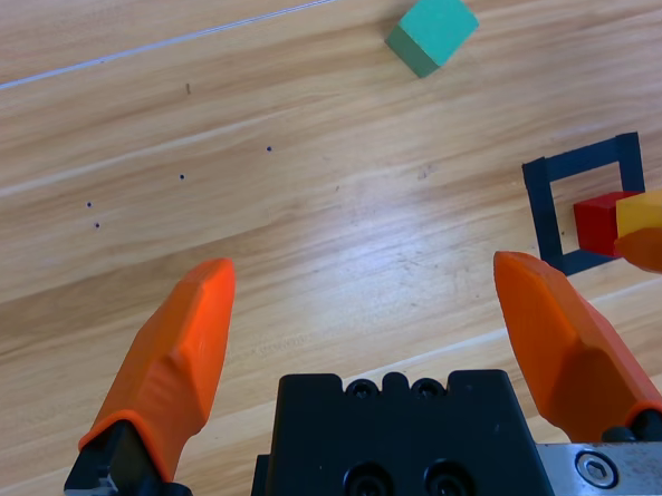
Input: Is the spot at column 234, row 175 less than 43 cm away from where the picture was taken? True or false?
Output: true
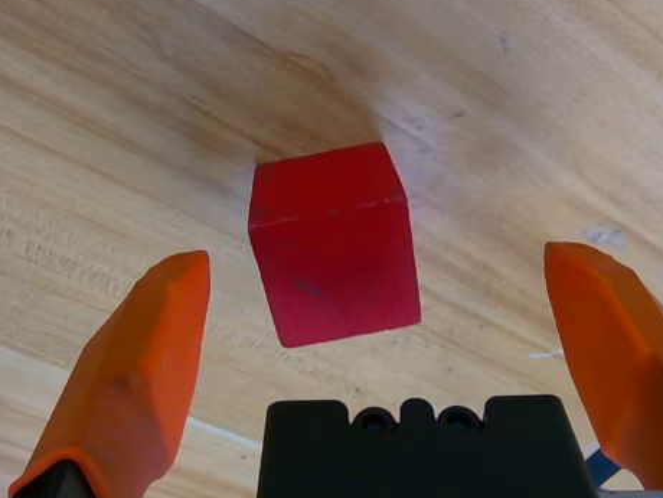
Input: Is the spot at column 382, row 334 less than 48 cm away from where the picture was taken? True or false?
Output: true
